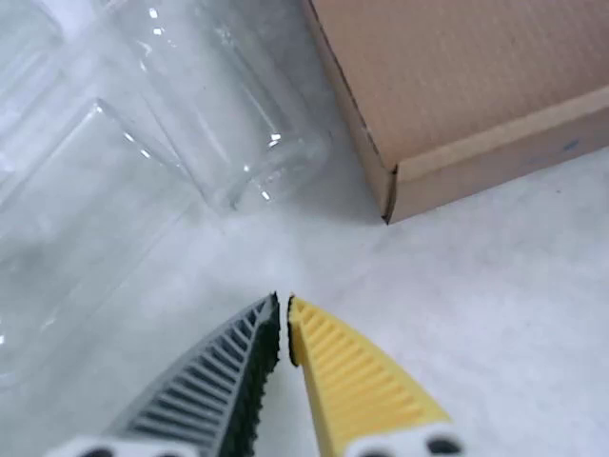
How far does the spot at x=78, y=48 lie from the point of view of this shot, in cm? 19 centimeters
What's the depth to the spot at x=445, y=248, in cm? 17 centimeters
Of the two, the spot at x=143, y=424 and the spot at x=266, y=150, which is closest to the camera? the spot at x=143, y=424
